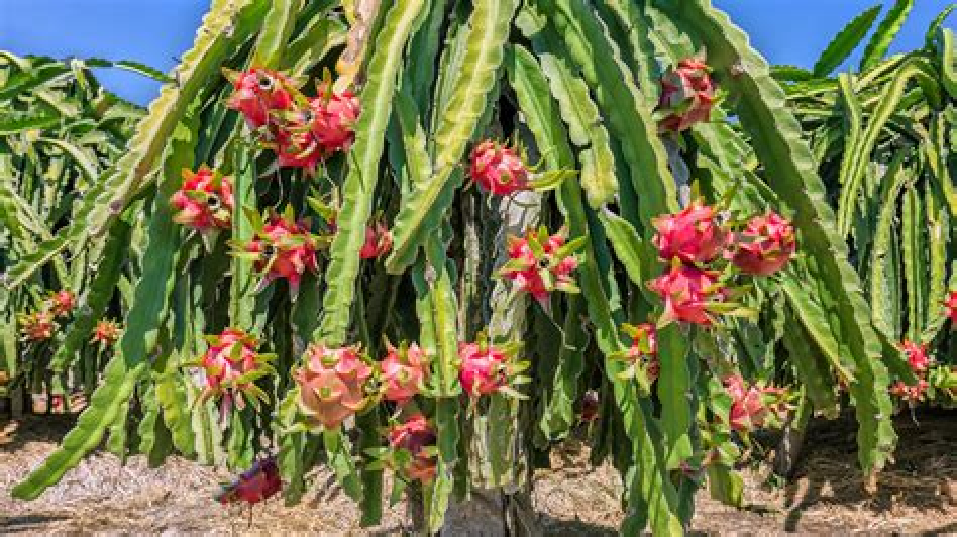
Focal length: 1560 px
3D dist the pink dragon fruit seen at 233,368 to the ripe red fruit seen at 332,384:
21 cm
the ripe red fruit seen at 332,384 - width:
10 cm
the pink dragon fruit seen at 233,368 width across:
11 cm
